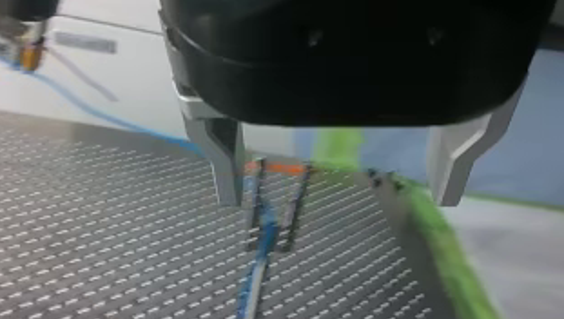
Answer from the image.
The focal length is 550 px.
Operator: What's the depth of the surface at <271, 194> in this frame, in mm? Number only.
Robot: 644
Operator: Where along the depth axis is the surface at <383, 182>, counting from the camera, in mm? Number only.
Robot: 745
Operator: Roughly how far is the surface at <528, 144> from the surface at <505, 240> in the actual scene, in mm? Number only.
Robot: 357
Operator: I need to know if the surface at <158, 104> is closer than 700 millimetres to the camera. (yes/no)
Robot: no
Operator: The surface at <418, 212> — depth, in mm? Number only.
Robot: 681
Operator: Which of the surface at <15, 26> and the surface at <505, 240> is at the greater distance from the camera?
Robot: surface at <505, 240>
